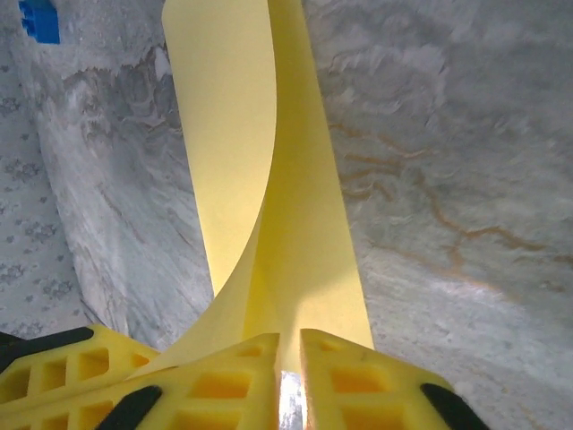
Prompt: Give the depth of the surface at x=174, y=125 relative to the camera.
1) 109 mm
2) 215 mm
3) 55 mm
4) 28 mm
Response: 2

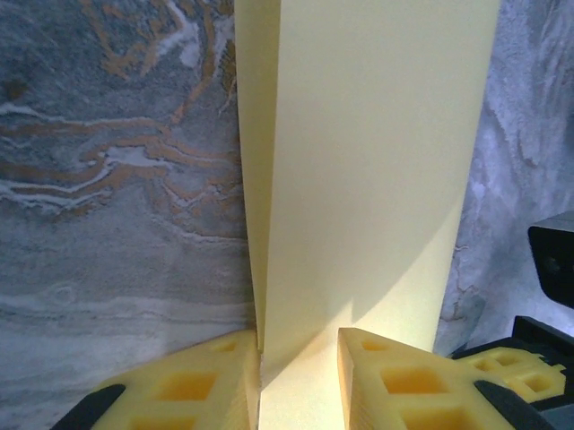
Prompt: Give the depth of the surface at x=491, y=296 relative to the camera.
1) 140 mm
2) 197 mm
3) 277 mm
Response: 2

